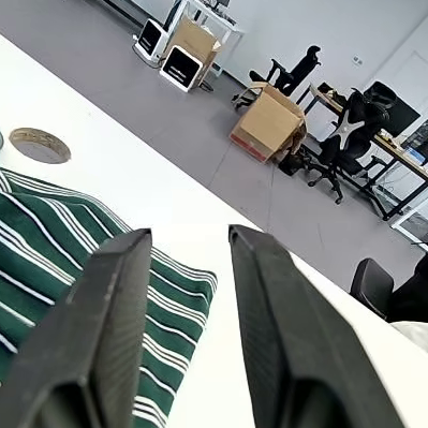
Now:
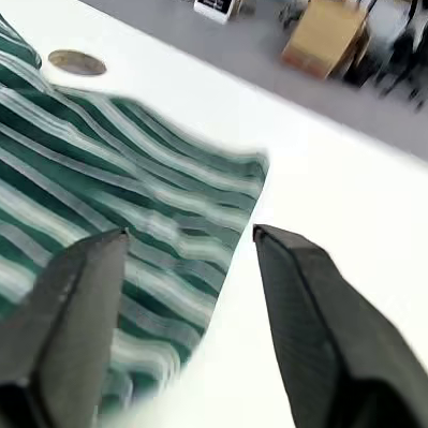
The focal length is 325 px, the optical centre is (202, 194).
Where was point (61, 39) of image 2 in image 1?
[26, 116]
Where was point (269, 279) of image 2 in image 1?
on the gripper
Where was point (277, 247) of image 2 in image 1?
on the gripper
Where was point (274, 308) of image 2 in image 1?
on the gripper
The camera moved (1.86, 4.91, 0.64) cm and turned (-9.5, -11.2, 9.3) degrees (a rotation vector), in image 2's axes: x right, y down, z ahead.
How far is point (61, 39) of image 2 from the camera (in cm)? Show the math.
In image 1: (26, 116)
Lens distortion: small
Corrected for the turn = (26, 116) rotated by (9.5, 11.2, -9.3) degrees = (81, 90)
Shift in y = 90 − 39 = 51 px
Pixels from centre = 90 − 194 = -104 px
Depth = (focal length × move down − pixels from centre × move ahead) ÷ shift = (325 × 4.91 − (-104) × 0.64) ÷ 51 = (1595.75 − (-66.56)) ÷ 51 = 1662.31 ÷ 51 = 32.6 cm
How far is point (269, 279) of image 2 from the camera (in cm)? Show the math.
In image 1: it moves with the camera, so can't triangulate
Depth ≈ 8.8 cm
